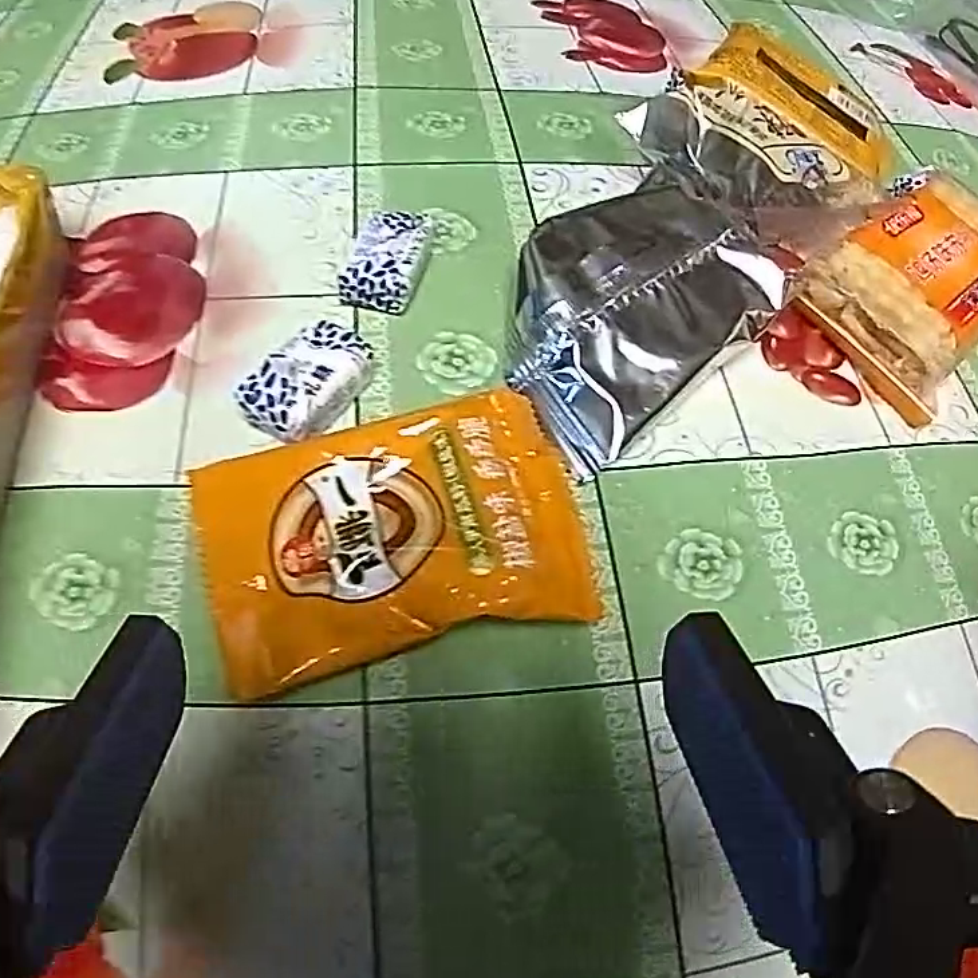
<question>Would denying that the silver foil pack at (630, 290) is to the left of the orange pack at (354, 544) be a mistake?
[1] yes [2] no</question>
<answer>2</answer>
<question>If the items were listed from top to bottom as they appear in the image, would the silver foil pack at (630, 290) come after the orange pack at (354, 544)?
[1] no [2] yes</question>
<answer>1</answer>
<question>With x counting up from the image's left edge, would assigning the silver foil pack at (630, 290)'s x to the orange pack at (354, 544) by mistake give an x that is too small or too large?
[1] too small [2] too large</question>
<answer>2</answer>
